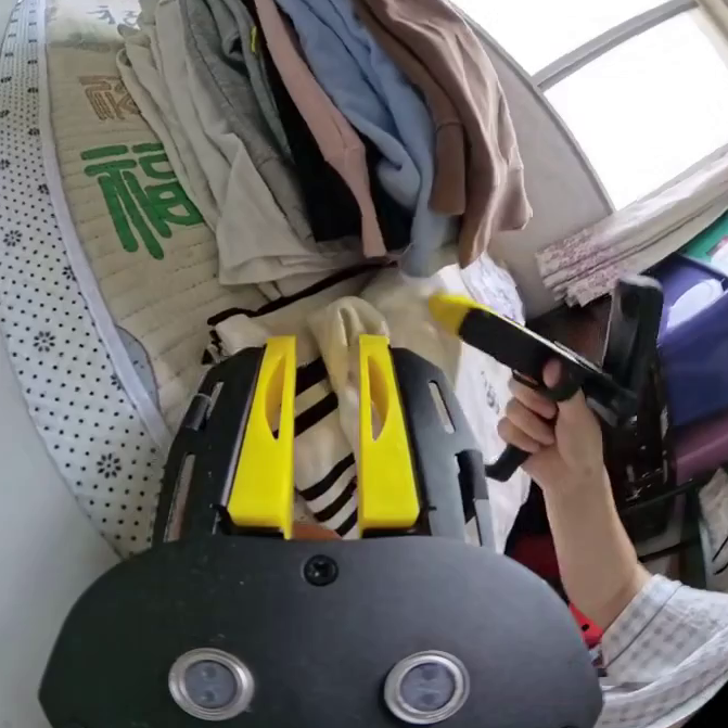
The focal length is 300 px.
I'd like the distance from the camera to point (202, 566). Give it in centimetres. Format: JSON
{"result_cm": 4.6}
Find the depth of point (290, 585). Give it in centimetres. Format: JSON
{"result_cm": 4.6}
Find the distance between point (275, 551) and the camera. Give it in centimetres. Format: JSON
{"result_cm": 5.1}
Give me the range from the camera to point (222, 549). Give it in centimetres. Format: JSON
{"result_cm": 4.9}
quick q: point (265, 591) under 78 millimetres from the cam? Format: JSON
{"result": true}
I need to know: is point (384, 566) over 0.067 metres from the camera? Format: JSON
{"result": false}
